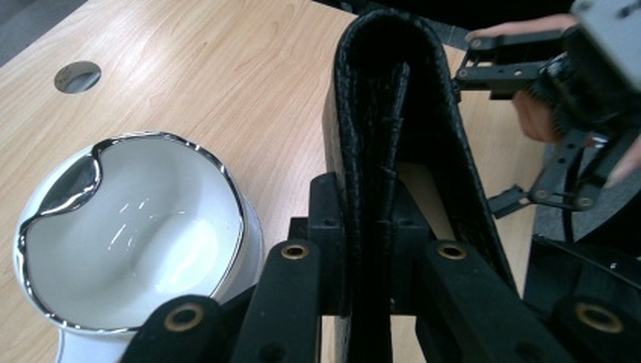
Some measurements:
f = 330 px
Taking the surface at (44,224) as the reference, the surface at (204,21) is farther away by 23.7cm.
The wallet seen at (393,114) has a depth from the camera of 9.2cm.
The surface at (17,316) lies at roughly 25.9cm from the camera.
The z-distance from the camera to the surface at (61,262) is 20.2cm.
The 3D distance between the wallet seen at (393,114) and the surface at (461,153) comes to 2.2cm.
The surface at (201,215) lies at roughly 28.3cm from the camera.
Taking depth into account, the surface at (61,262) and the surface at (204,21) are 34.0cm apart.
